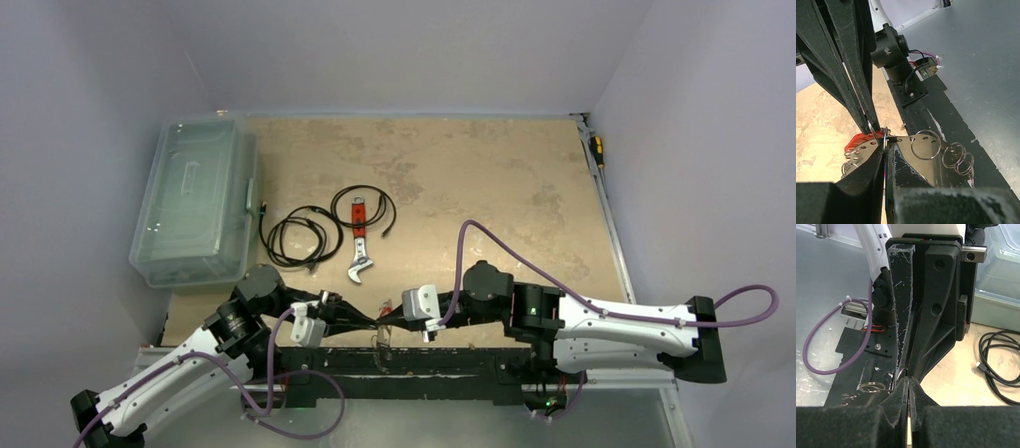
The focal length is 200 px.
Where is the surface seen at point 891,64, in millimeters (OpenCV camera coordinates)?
(-39, -107, 449)

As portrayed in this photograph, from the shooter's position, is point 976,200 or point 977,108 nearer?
point 976,200

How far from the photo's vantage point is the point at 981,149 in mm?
347

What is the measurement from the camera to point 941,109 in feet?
1.420

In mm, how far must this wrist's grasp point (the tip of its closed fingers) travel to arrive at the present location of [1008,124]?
284

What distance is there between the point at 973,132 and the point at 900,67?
0.218 metres

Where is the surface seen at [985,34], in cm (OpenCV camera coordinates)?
(20.4, -20.4, 53.6)

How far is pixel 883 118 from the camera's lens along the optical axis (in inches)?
19.17

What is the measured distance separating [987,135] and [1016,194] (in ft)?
0.344

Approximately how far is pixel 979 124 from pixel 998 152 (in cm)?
6.4

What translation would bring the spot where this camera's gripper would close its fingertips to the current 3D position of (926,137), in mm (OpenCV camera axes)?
(28, -6, 2)

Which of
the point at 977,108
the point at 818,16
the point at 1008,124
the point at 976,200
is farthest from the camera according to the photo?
the point at 977,108

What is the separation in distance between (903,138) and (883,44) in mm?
327

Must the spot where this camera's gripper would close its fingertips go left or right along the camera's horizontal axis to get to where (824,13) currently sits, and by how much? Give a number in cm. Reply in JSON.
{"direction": "left", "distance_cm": 3.4}

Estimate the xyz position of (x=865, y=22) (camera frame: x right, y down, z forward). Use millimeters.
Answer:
(-33, -69, 153)

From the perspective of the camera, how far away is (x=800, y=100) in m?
0.687

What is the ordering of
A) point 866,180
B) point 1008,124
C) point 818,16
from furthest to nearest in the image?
point 1008,124 → point 818,16 → point 866,180

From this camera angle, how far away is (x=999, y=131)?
356 millimetres

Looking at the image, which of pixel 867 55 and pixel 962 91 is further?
pixel 962 91

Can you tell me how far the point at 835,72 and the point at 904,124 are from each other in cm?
34.1

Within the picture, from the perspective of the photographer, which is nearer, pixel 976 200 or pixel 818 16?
pixel 976 200

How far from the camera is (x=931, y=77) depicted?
19.87 inches

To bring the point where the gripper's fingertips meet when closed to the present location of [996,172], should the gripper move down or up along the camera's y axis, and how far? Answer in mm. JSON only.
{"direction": "down", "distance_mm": 69}

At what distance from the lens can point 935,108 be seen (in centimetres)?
44.0

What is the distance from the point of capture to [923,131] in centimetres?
41.5

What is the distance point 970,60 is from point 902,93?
0.184m

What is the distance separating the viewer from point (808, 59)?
0.142m
